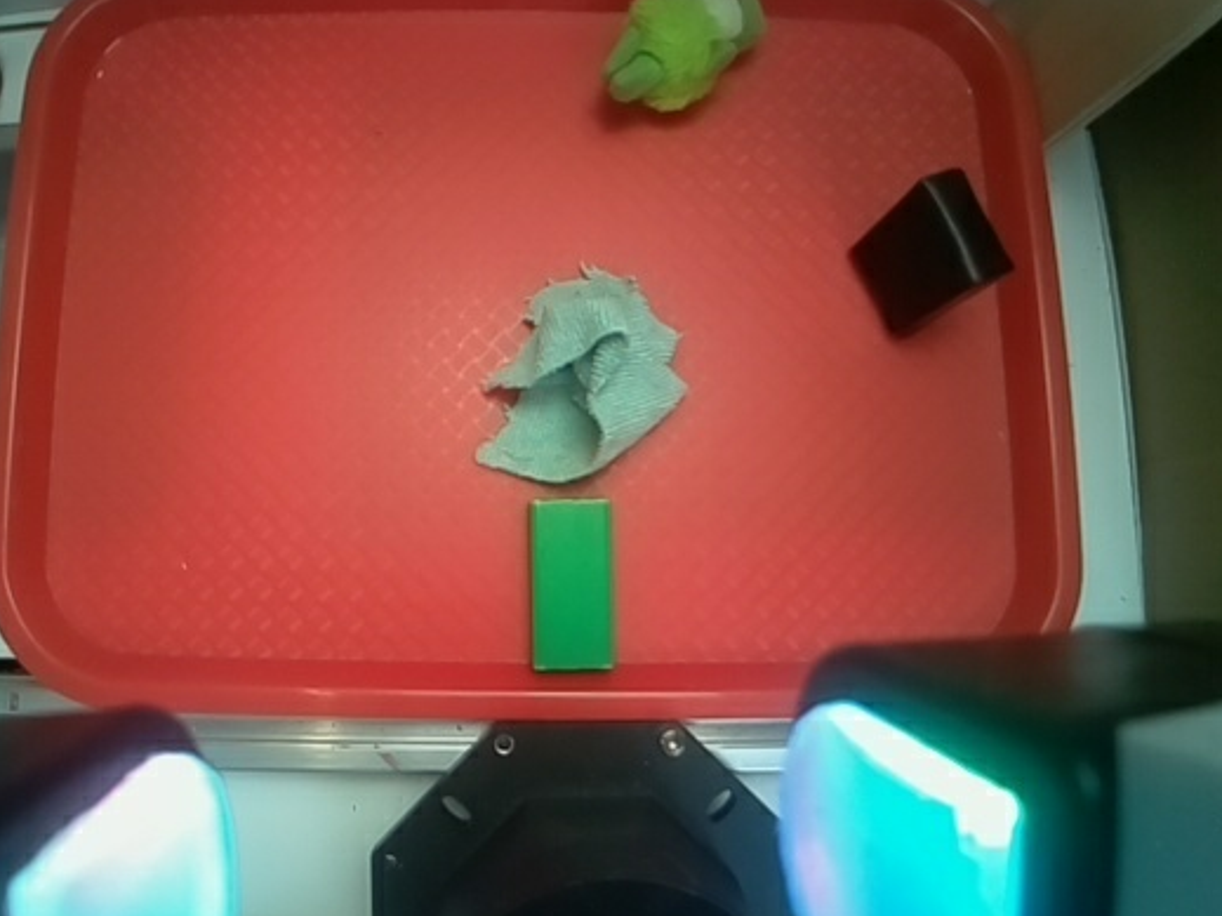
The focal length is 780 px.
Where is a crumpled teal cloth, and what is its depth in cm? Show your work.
Position in the image: (587, 377)
Opposite edges: (538, 482), (638, 287)
Apparent span = sqrt((638 - 538)**2 + (482 - 287)**2) = 219 px
True span ~ 8.2 cm
Distance = focal length * true span / apparent span = 780 * 8.2 / 219 = 29.2 cm
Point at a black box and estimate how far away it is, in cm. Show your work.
Position in the image: (931, 253)
Opposite edges: (866, 287), (986, 213)
Apparent span = sqrt((986 - 866)**2 + (287 - 213)**2) = 141 px
True span ~ 5.1 cm
Distance = focal length * true span / apparent span = 780 * 5.1 / 141 = 28.2 cm
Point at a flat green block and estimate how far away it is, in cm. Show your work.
Position in the image: (573, 585)
Opposite edges: (573, 500), (573, 672)
Apparent span = 672 - 500 = 172 px
True span ~ 6.1 cm
Distance = focal length * true span / apparent span = 780 * 6.1 / 172 = 27.7 cm
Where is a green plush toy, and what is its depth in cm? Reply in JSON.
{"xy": [686, 36], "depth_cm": 28.0}
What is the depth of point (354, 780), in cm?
28.5
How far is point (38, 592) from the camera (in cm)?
28.3
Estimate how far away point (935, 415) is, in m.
0.30
